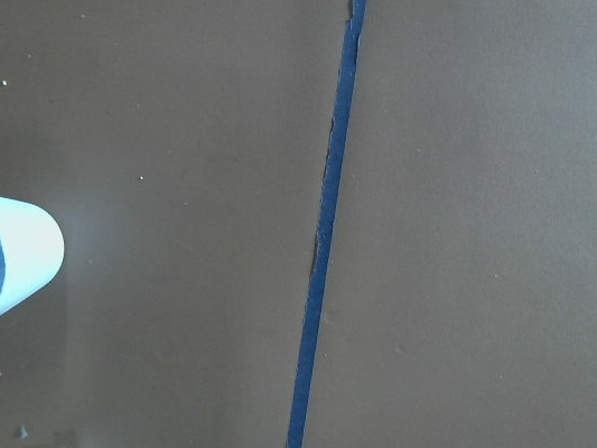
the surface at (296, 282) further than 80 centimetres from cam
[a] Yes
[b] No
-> [b]
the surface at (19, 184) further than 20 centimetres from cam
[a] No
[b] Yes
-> [b]
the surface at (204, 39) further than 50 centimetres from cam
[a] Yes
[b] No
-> [b]
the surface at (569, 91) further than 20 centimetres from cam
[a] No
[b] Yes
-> [b]
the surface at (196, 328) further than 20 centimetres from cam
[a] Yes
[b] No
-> [a]
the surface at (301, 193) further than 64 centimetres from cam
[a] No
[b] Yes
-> [a]
